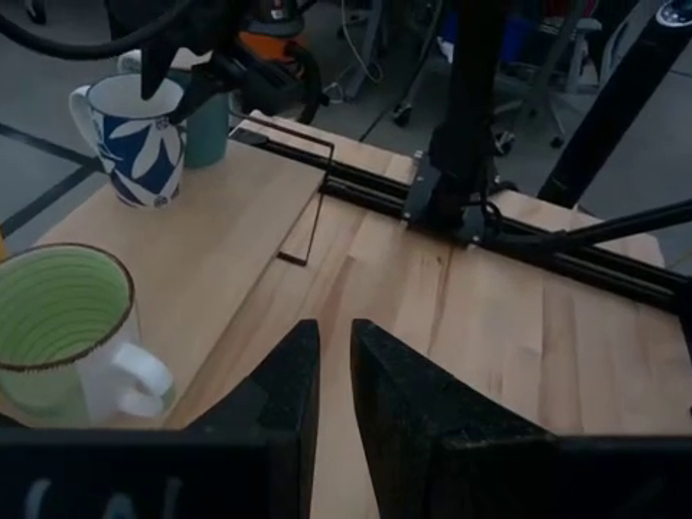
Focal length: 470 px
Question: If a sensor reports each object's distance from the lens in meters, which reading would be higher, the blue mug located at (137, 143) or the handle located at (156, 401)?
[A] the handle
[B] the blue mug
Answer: B

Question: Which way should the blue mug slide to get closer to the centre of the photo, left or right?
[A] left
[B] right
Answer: B

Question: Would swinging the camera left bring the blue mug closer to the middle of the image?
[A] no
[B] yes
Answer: B

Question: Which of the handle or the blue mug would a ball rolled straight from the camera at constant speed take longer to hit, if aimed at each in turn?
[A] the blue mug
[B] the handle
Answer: A

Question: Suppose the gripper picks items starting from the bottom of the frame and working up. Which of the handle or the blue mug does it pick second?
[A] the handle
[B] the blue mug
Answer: B

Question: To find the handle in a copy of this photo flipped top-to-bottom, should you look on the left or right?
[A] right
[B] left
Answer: B

